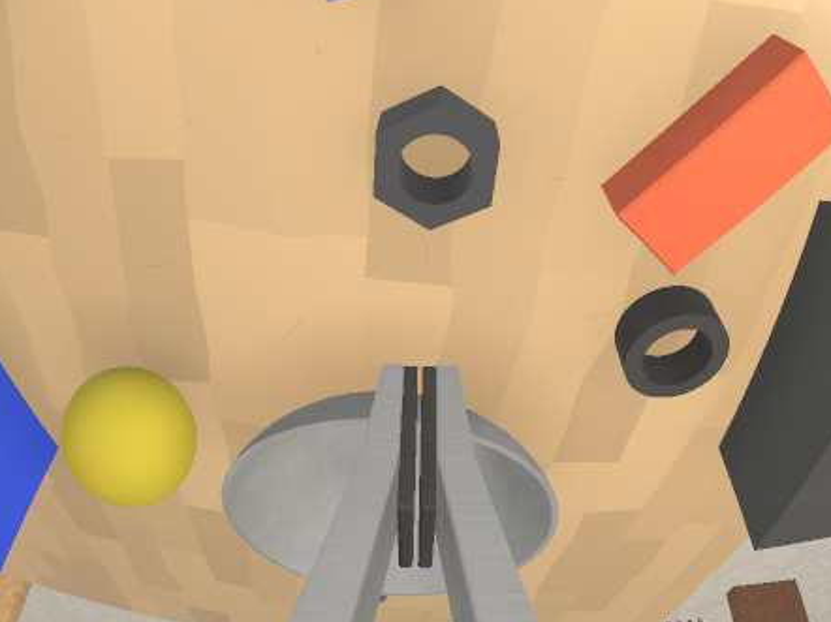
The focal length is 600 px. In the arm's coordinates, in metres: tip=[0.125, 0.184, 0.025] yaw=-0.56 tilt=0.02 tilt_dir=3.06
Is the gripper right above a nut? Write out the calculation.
Nut: pixel (435, 190)
Going straight down, the gripper lands at: (429, 156)
Error right in the picture ≈ 0.003 m
Error up in the picture ≈ -0.008 m
Picture right, in the arm's axes = (cos(yaw), sin(yaw)) = (cos(-0.56), sin(-0.56)) = (0.847, -0.531)
Picture up, in the arm's axes = (-sin(yaw), cos(yaw)) = (0.531, 0.847)
Move = error right × picture right + error up × picture up = 0.003 × (0.847, -0.531) + (-0.008) × (0.531, 0.847) = (-0.002, -0.008) m
New position = tip + move = (0.125, 0.184) + (-0.002, -0.008) = (0.123, 0.176) m
Length of the move = √((-0.002)² + (-0.008)²) = 0.008 m
Lined up (within 0.02 m)? 0.008 < 0.02, so yes
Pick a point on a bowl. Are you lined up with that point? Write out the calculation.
Bowl: pixel (320, 466)
Going straight down, the gripper lands at: (429, 156)
Error right in the picture ≈ -0.052 m
Error up in the picture ≈ -0.172 m
Picture right, in the arm's axes = (cos(yaw), sin(yaw)) = (cos(-0.56), sin(-0.56)) = (0.847, -0.531)
Picture up, in the arm's axes = (-sin(yaw), cos(yaw)) = (0.531, 0.847)
Move = error right × picture right + error up × picture up = -0.052 × (0.847, -0.531) + (-0.172) × (0.531, 0.847) = (-0.135, -0.118) m
New position = tip + move = (0.125, 0.184) + (-0.135, -0.118) = (-0.010, 0.066) m
Length of the move = √((-0.135)² + (-0.118)²) = 0.179 m
Lined up (within 0.02 m)? 0.179 ≥ 0.02, so no
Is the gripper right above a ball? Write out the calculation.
Ball: pixel (128, 436)
Going straight down, the gripper lands at: (429, 156)
Error right in the picture ≈ -0.121 m
Error up in the picture ≈ -0.101 m
Picture right, in the arm's axes = (cos(yaw), sin(yaw)) = (cos(-0.56), sin(-0.56)) = (0.847, -0.531)
Picture up, in the arm's axes = (-sin(yaw), cos(yaw)) = (0.531, 0.847)
Move = error right × picture right + error up × picture up = -0.121 × (0.847, -0.531) + (-0.101) × (0.531, 0.847) = (-0.156, -0.021) m
New position = tip + move = (0.125, 0.184) + (-0.156, -0.021) = (-0.031, 0.163) m
Length of the move = √((-0.156)² + (-0.021)²) = 0.157 m
Lined up (within 0.02 m)? 0.157 ≥ 0.02, so no
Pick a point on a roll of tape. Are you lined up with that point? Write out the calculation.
Roll of tape: pixel (660, 320)
Going straight down, the gripper lands at: (429, 156)
Error right in the picture ≈ 0.093 m
Error up in the picture ≈ -0.055 m
Picture right, in the arm's axes = (cos(yaw), sin(yaw)) = (cos(-0.56), sin(-0.56)) = (0.847, -0.531)
Picture up, in the arm's axes = (-sin(yaw), cos(yaw)) = (0.531, 0.847)
Move = error right × picture right + error up × picture up = 0.093 × (0.847, -0.531) + (-0.055) × (0.531, 0.847) = (0.050, -0.096) m
New position = tip + move = (0.125, 0.184) + (0.050, -0.096) = (0.175, 0.088) m
Length of the move = √(0.050² + (-0.096)²) = 0.108 m
Lined up (within 0.02 m)? 0.108 ≥ 0.02, so no
